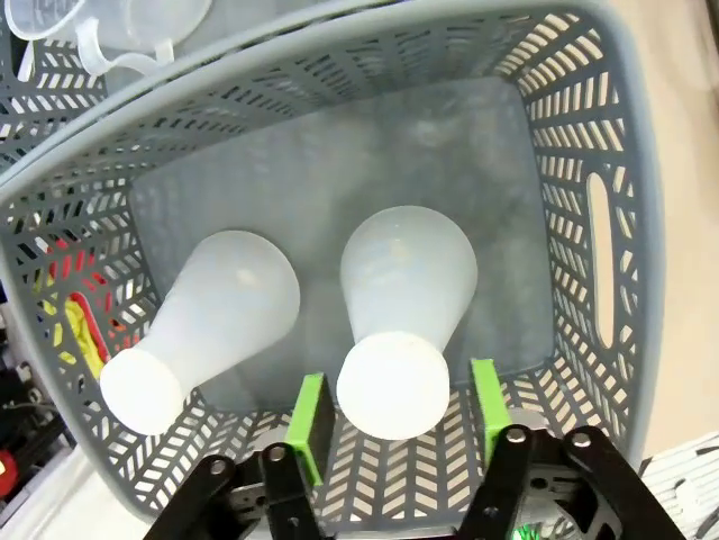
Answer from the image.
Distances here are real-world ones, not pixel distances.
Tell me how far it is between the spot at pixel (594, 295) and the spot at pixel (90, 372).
29.4 cm
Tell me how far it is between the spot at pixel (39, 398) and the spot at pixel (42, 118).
226.0 cm
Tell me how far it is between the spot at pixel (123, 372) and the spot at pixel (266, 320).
10.2 cm
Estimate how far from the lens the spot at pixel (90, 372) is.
21.2 cm
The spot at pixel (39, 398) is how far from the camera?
164.7 cm
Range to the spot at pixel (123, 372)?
14.7 cm
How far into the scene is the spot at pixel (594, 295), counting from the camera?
18.2 cm
